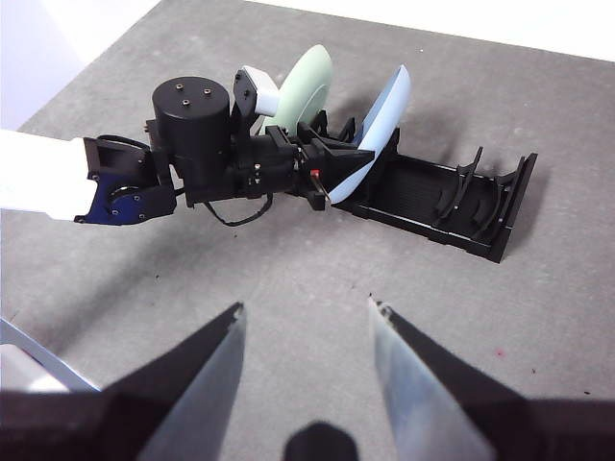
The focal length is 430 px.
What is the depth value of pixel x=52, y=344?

0.577 metres from the camera.

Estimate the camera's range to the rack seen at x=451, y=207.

I'd say 0.556 metres.

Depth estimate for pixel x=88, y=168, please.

The camera is 0.361 metres from pixel x=88, y=168.

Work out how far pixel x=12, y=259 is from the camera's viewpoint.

Maybe 0.665 metres.

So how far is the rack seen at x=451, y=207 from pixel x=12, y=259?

They're about 0.652 metres apart.

